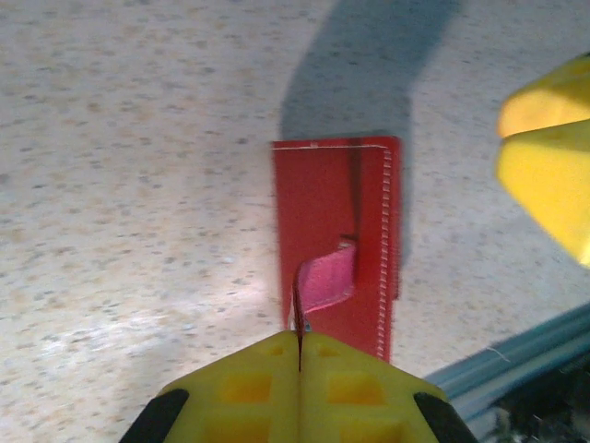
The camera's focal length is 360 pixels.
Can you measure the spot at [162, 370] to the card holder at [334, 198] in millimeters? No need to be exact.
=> About 130 mm, straight-line.
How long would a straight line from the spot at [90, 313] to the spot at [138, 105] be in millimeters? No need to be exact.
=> It comes to 101 mm.
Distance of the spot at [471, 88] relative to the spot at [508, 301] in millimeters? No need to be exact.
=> Around 174 mm, point to point.
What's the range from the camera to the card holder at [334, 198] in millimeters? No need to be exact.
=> The depth is 153 mm.
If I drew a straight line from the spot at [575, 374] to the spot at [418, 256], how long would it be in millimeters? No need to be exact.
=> Close to 240 mm.
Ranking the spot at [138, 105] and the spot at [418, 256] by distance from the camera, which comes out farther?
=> the spot at [418, 256]
